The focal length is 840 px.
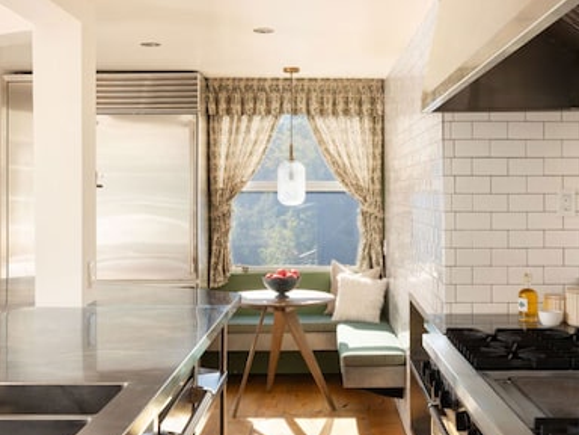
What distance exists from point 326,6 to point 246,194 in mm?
3292

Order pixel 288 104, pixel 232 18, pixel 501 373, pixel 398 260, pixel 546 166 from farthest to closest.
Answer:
1. pixel 288 104
2. pixel 398 260
3. pixel 232 18
4. pixel 546 166
5. pixel 501 373

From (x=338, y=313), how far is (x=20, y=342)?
4193 millimetres

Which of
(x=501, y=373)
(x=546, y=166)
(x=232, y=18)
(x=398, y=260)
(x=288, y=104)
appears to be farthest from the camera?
(x=288, y=104)

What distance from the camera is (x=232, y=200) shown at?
733 centimetres

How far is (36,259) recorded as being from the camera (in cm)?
415

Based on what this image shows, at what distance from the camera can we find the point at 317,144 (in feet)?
24.5

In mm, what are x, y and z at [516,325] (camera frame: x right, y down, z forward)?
(932, 443, 3477)

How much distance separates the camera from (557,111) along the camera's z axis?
12.1 feet

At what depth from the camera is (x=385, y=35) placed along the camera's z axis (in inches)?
206

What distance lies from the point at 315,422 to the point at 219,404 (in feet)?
5.30

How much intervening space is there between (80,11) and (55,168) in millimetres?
774

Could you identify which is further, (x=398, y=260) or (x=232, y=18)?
(x=398, y=260)

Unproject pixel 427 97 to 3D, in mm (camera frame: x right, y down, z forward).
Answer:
(513, -446, 3150)

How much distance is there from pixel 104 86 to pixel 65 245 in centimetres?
293

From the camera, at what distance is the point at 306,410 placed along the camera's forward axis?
6.00 meters

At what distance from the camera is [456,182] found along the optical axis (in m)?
3.95

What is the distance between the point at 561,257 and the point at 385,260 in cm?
342

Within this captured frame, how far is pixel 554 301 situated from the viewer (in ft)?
11.6

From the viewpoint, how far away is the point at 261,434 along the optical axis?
532 centimetres

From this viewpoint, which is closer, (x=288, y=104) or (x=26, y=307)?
(x=26, y=307)

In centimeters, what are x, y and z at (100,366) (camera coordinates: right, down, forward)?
(-54, 43, 241)

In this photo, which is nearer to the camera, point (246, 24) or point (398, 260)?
point (246, 24)
